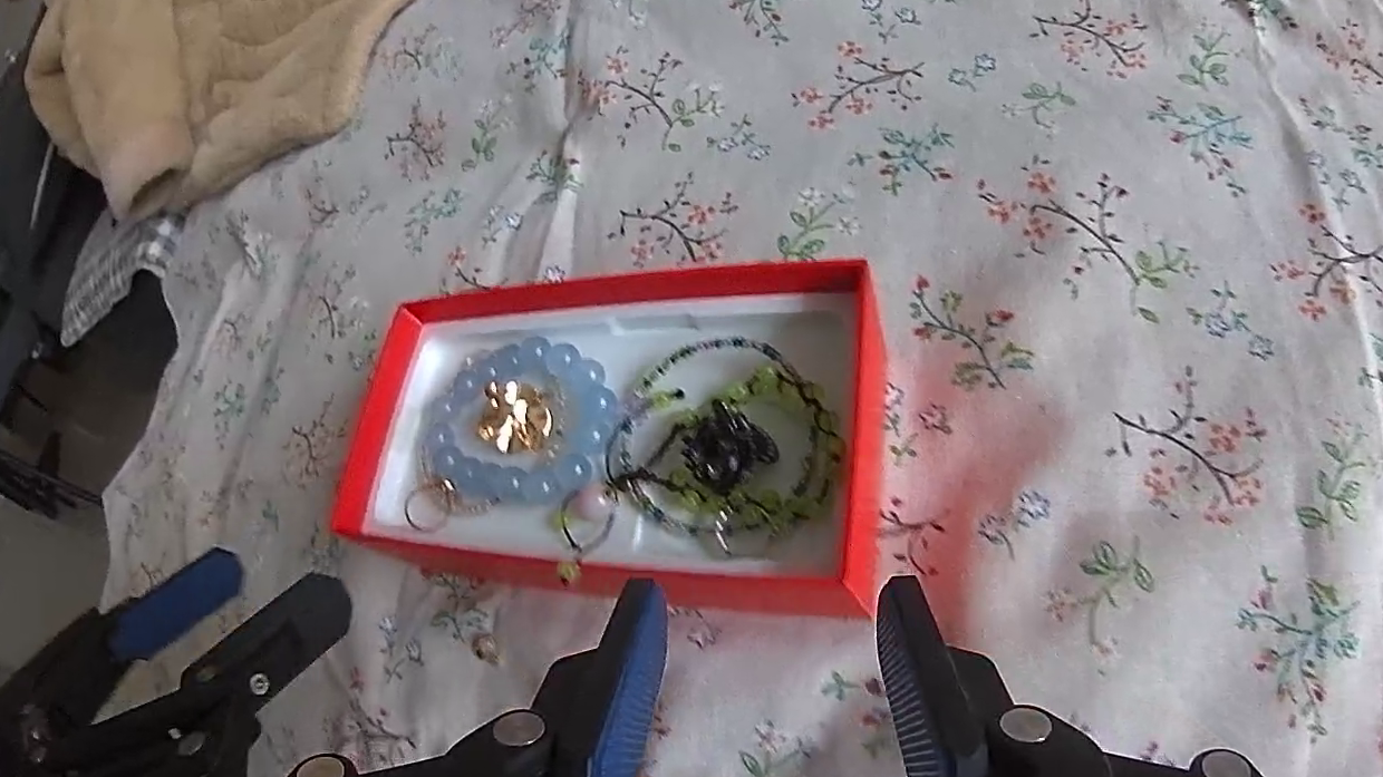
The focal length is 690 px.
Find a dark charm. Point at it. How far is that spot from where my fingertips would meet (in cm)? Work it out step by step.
Where the fingertips would meet: at (784, 613), depth: about 12.9 cm
Dark charm: at (725, 447), depth: about 19.2 cm
Ahead = object depth - fingertip depth = 19.2 - 12.9 = 6.3 cm
Right of the fingertips: about -1.6 cm
Down from the fingertips: about -3.0 cm
Distance = sqrt(ahead^2 + right^2 + down^2) = sqrt(6.3^2 + (-1.6)^2 + (-3.0)^2) = 7.2 cm
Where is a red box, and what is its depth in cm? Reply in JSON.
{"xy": [842, 593], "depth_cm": 16.5}
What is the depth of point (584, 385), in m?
0.213
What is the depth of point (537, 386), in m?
0.217
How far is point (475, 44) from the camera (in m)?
0.351
